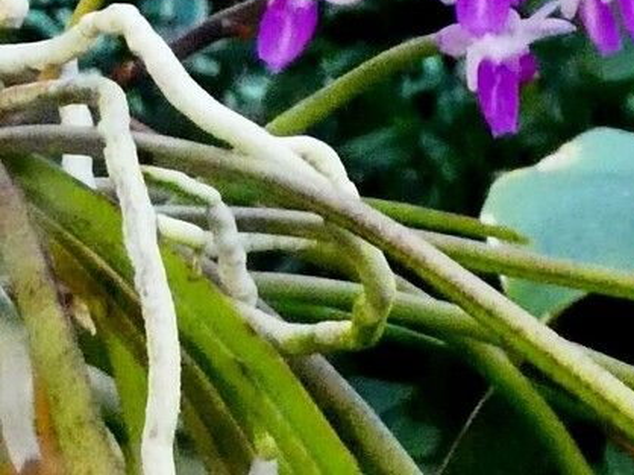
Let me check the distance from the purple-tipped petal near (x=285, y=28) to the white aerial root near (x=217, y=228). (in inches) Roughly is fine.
2 inches.
